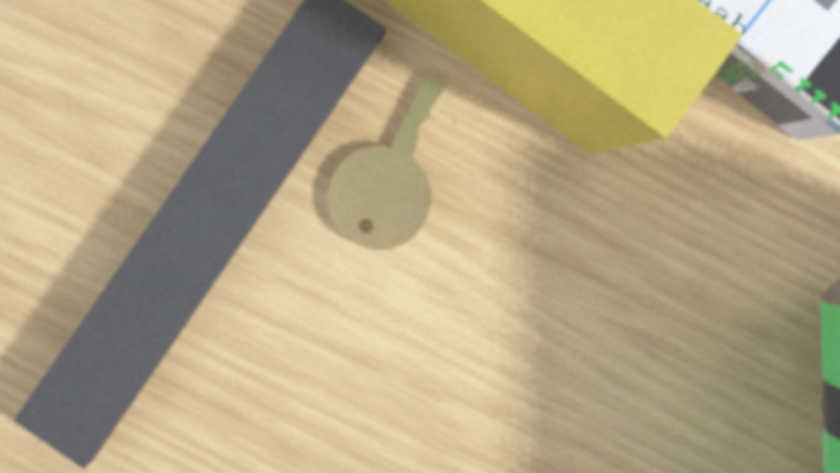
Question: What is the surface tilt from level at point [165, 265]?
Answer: ~0 deg

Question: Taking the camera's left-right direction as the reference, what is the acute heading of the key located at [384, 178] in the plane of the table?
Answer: ~83 deg

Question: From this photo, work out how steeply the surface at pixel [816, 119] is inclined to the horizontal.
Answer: ~89 deg

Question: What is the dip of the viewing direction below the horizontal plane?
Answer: ~85 deg

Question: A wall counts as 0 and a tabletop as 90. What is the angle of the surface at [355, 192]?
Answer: ~90 deg

